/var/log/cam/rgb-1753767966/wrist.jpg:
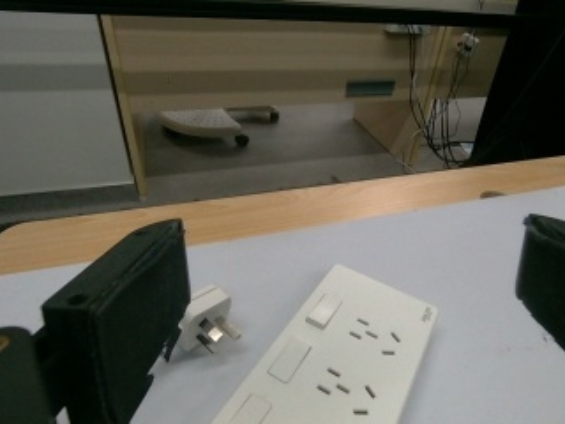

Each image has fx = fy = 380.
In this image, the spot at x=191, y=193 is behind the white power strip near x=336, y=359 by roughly 4.3 ft.
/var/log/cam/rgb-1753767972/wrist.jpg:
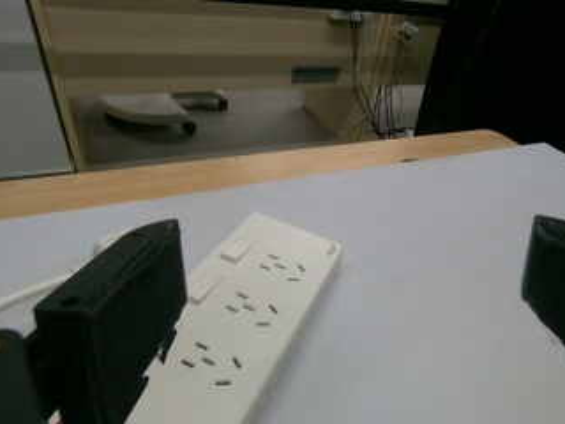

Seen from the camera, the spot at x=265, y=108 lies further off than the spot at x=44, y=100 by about 3.3 ft.
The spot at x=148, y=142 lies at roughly 5.8 ft from the camera.
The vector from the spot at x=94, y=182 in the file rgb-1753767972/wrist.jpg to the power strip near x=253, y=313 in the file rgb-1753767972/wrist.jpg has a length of 0.9 ft.
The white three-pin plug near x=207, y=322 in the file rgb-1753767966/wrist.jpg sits 0.8 ft from the camera.
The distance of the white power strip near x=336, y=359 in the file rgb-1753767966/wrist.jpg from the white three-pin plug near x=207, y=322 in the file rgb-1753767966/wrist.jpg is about 0.3 ft.
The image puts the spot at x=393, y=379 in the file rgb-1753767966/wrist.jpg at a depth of 0.7 ft.
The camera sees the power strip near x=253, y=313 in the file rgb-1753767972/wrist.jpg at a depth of 0.8 ft.
